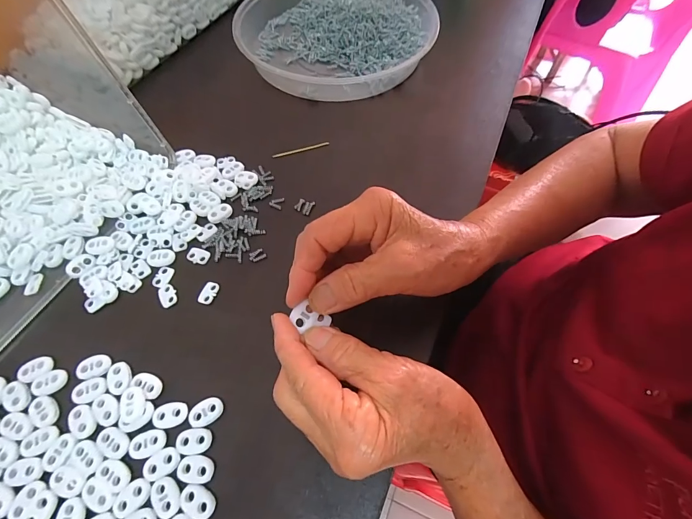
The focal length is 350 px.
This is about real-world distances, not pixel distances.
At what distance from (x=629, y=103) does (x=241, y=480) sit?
150.7cm

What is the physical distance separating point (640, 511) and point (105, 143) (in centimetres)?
47.8

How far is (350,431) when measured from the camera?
16.1 cm

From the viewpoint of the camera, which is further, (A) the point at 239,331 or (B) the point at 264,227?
(B) the point at 264,227

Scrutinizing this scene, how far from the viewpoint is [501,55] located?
16.96 inches

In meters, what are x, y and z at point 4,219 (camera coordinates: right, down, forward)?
(-0.287, -0.033, 0.294)

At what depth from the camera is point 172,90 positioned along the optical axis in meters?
0.42

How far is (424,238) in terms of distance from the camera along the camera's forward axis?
0.649 feet

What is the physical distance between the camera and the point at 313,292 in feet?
0.68

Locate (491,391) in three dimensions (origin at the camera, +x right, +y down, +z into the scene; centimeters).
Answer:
(12.9, 11.7, 30.9)

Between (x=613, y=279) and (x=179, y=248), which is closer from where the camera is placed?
(x=613, y=279)

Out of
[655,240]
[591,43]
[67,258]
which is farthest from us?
[591,43]

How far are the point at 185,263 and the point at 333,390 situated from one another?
0.625 ft

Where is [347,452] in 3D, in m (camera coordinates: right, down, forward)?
(0.001, 0.089, 0.161)

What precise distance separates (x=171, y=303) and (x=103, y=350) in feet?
0.18

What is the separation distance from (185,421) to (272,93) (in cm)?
34.3

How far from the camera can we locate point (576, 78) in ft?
5.00

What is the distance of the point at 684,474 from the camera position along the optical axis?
0.539 feet

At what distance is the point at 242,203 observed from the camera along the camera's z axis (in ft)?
1.06

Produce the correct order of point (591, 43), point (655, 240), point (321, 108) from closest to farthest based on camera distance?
point (655, 240), point (321, 108), point (591, 43)

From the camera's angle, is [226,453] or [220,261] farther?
[220,261]

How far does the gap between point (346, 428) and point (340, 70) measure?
15.59 inches

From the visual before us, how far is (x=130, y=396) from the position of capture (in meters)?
0.24
